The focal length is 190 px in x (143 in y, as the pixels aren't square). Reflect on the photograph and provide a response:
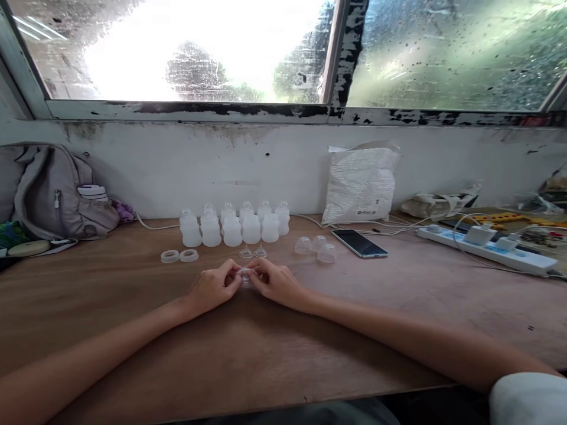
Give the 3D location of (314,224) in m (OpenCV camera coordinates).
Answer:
(0.101, 0.057, 0.674)

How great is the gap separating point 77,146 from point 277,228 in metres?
0.68

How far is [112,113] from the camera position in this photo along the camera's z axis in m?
0.49

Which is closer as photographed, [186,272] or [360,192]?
[186,272]

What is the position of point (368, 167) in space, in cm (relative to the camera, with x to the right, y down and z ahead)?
(25.1, -17.8, 62.1)

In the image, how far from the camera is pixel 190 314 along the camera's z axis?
25.7cm

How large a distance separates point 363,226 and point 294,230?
24.2 cm

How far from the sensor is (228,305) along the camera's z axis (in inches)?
12.08

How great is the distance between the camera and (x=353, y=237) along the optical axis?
23.73 inches

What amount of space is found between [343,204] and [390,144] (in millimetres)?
318

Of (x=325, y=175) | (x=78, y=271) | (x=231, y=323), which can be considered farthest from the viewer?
(x=325, y=175)

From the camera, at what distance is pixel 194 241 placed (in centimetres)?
47.4

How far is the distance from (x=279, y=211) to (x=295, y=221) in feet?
0.55

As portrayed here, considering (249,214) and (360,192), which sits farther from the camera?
(360,192)

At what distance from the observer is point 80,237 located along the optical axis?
18.72 inches

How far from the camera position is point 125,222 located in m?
0.57

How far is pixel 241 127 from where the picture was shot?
568mm

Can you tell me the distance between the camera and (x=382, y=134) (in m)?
0.70

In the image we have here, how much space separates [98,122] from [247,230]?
1.974ft

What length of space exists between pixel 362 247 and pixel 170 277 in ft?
1.57

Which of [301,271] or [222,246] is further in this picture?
[222,246]

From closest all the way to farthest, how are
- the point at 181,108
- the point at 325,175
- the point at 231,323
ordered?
the point at 231,323, the point at 181,108, the point at 325,175

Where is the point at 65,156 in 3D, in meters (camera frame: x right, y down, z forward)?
(-0.595, -0.204, 0.422)
